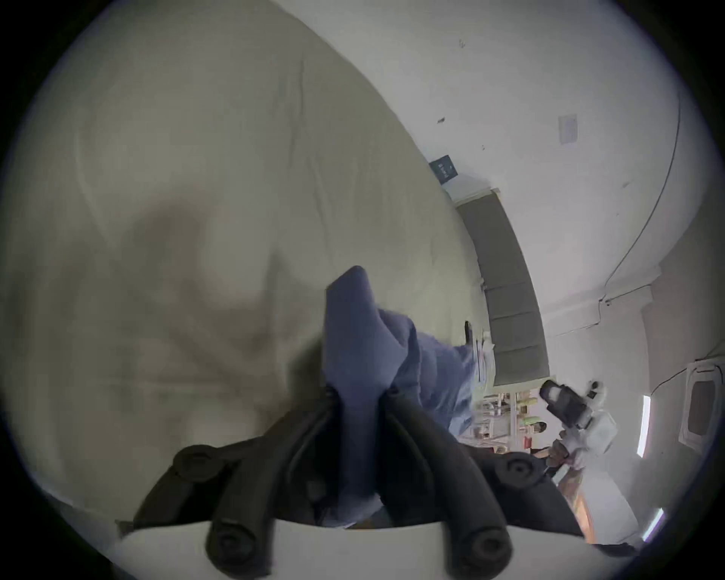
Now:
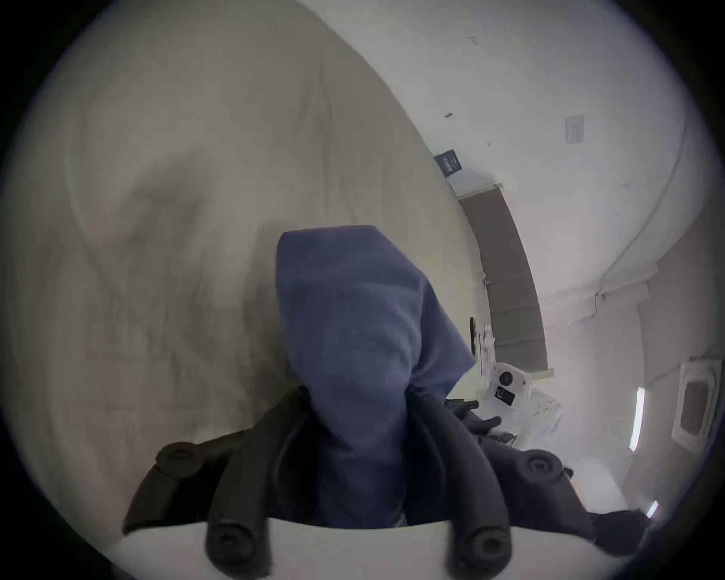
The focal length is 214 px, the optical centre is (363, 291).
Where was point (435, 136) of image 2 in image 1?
[429, 142]
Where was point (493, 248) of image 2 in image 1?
[491, 253]
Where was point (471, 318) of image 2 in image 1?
[467, 322]
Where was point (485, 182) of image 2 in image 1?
[481, 187]
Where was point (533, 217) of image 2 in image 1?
[532, 222]
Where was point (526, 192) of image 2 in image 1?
[523, 197]
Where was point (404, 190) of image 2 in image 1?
[386, 188]
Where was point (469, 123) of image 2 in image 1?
[462, 129]
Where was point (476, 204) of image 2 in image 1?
[473, 210]
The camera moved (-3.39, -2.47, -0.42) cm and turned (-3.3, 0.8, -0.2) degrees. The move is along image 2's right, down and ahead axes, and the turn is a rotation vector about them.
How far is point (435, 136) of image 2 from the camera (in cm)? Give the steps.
In image 1: (429, 142)
Lens distortion: too large to triangulate
Depth by eye ≈ 91.1 cm
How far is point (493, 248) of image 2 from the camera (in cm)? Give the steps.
In image 1: (491, 253)
Lens distortion: too large to triangulate
Depth by eye ≈ 104.4 cm
